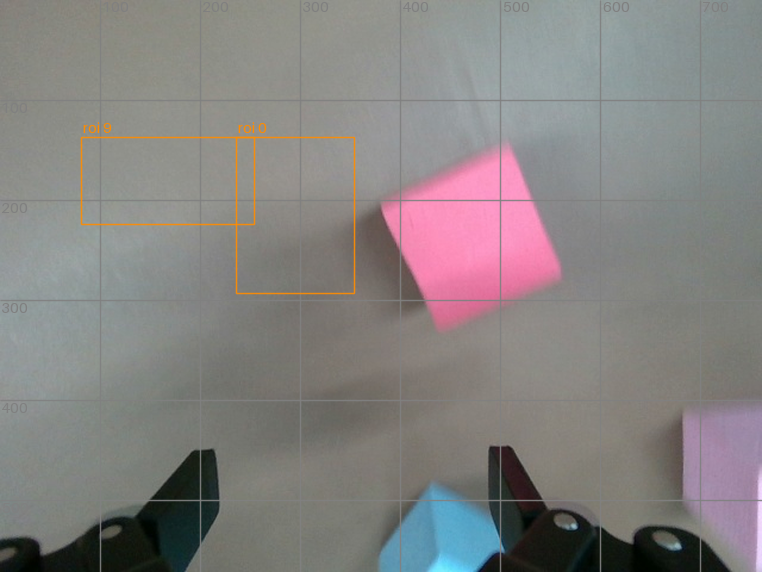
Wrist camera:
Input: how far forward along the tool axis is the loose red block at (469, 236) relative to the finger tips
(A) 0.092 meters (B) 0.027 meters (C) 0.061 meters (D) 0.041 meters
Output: D
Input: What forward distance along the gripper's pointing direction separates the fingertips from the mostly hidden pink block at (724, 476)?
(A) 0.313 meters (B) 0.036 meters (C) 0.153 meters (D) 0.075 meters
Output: D
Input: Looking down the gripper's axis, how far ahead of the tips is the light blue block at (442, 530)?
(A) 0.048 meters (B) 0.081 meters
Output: B
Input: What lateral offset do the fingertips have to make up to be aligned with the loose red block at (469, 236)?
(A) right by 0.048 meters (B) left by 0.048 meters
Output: A
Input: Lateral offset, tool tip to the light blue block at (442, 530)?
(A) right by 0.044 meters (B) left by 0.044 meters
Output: A
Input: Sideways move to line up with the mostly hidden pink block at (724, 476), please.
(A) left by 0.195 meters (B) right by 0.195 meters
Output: B
